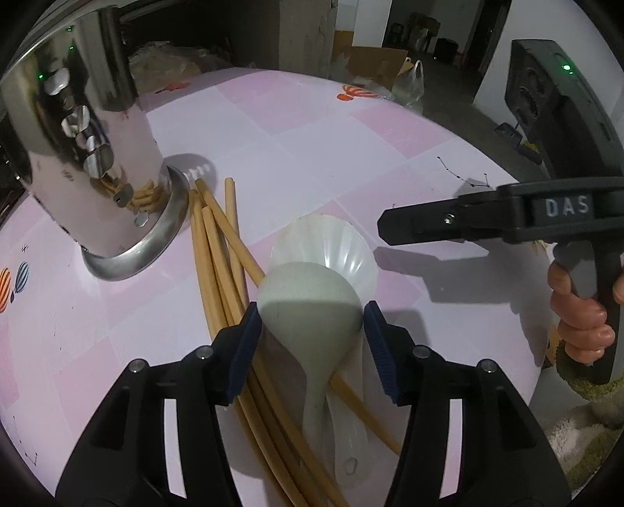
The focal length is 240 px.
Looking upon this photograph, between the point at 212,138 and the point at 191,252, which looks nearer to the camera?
the point at 191,252

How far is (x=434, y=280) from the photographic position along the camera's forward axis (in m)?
0.153

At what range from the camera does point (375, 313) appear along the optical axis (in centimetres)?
10.6

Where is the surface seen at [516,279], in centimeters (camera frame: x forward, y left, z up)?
(15.6, -18.2, -2.9)

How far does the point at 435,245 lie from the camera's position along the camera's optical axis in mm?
168

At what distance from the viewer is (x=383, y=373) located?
79 millimetres

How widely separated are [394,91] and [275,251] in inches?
48.89

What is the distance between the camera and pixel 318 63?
0.389 meters

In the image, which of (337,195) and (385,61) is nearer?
(337,195)

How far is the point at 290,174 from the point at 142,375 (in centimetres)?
17.5

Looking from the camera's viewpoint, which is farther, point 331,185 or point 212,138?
point 212,138

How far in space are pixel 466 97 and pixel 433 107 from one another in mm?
946

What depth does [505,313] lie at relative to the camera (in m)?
0.140

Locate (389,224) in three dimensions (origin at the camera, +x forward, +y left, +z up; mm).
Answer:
(116, -38, 12)

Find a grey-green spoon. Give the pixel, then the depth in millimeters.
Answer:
(307, 296), 116 millimeters

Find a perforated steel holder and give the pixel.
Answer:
(94, 155)

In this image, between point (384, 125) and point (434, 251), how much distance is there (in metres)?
0.168

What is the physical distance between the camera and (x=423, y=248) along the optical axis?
166mm

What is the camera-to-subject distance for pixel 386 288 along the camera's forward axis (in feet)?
0.490

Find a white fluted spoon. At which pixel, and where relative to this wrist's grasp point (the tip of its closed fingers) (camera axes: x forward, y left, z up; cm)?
(331, 246), offset (1.6, -1.1, 3.6)
